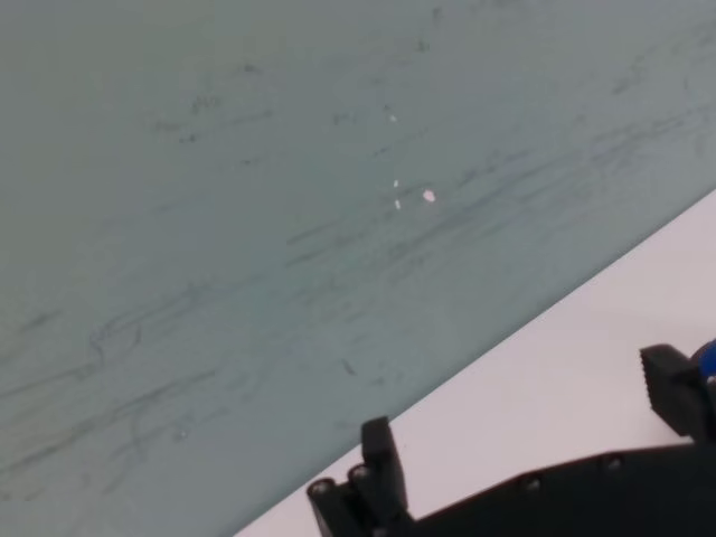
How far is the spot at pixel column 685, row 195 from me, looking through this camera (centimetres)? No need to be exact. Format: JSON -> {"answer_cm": 61}
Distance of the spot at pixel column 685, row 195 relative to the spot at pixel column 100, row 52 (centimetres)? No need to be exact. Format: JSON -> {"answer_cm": 50}
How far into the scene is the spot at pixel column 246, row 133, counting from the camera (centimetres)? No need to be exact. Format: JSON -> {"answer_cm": 39}
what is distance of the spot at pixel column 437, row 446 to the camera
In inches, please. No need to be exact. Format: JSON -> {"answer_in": 16}
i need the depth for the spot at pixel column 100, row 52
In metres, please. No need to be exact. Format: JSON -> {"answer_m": 0.35}
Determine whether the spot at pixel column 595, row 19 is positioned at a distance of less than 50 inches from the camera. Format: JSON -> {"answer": true}
